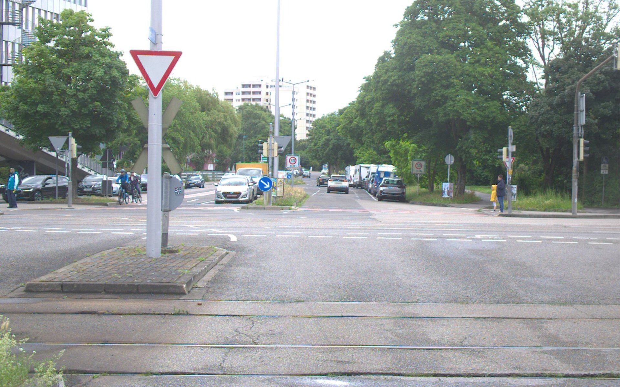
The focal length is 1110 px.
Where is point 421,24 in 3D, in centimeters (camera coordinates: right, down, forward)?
(710, -1025, 6912)

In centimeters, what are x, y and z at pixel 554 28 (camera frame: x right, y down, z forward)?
(1415, -915, 6339)

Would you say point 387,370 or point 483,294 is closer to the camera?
point 387,370

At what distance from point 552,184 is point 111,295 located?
2339 inches

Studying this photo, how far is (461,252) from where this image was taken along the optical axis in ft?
62.6

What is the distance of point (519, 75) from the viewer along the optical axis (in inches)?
2594

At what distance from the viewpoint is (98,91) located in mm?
50567

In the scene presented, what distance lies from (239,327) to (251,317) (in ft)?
2.97

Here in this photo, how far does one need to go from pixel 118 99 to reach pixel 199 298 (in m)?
39.1

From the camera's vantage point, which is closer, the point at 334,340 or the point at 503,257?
the point at 334,340

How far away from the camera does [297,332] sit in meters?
10.7

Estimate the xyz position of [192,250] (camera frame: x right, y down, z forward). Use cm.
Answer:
(-197, 103, 1890)

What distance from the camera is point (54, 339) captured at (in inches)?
397

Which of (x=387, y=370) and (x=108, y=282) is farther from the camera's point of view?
(x=108, y=282)

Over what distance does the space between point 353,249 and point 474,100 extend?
4510cm

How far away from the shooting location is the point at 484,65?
6510cm

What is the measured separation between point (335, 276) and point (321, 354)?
6.19 meters

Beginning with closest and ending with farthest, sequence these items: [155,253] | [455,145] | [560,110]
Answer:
[155,253]
[560,110]
[455,145]

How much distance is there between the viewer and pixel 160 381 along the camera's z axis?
814 cm

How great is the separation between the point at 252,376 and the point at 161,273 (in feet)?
22.1

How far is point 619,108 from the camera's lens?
5980 cm

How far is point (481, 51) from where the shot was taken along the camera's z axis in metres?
65.5

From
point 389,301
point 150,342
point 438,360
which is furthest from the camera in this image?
point 389,301
